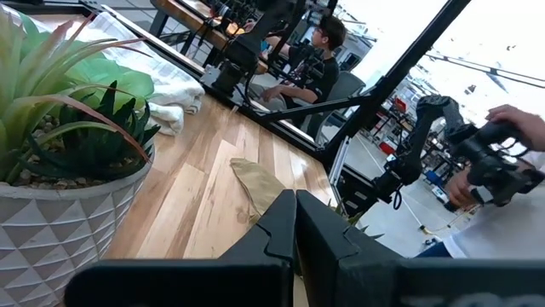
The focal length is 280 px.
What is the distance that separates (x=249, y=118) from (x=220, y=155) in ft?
0.91

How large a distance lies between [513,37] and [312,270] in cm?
425.4

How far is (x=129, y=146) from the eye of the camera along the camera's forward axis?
0.15 metres

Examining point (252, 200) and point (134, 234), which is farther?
point (252, 200)

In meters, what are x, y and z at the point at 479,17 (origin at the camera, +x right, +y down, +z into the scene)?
(2.478, -1.675, 3.304)

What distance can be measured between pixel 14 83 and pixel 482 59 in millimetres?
4506

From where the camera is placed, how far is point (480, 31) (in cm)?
336.1

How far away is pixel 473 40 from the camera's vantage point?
3491 mm

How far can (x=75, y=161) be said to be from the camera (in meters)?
0.14

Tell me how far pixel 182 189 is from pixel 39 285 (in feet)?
0.72

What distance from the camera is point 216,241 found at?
1.145 ft

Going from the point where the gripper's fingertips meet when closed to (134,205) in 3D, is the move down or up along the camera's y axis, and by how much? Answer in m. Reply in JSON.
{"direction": "down", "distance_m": 0.038}

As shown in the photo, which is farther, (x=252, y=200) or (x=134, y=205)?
(x=252, y=200)

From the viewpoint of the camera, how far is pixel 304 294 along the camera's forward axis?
36.1 centimetres

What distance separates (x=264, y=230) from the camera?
0.07m

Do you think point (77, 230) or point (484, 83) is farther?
point (484, 83)

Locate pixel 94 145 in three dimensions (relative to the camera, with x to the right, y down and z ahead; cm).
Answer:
(-9.3, -0.5, 14.2)

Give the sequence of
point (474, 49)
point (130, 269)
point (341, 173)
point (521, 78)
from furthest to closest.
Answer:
point (474, 49), point (521, 78), point (341, 173), point (130, 269)

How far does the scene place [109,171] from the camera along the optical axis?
0.505ft

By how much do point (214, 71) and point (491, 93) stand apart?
13.269 feet

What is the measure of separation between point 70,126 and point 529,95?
4367mm

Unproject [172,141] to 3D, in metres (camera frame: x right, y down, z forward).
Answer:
(-0.169, -0.023, 0.456)

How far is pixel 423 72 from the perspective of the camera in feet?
13.53

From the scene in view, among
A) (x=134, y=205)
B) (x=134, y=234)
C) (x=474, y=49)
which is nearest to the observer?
(x=134, y=234)

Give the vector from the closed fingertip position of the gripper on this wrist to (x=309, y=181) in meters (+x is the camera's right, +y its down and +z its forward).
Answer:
(0.074, 0.042, 0.556)

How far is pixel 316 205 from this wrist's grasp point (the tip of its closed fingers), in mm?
20

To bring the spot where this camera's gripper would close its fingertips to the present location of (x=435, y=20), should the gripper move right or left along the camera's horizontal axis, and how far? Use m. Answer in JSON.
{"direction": "right", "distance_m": 0.385}
